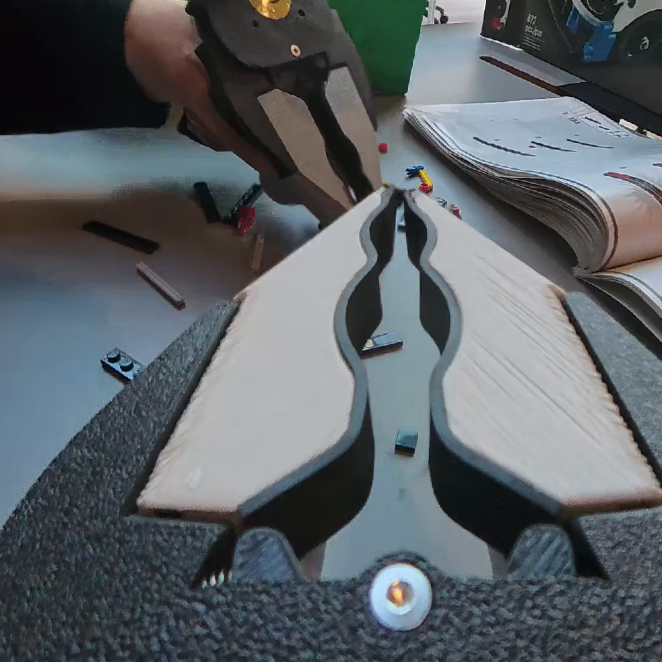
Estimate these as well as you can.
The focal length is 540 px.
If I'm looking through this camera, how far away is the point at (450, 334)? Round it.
4 in

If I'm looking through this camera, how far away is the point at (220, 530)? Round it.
3 in

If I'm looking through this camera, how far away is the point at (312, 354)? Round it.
3 in

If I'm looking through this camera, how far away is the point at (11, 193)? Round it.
14 in

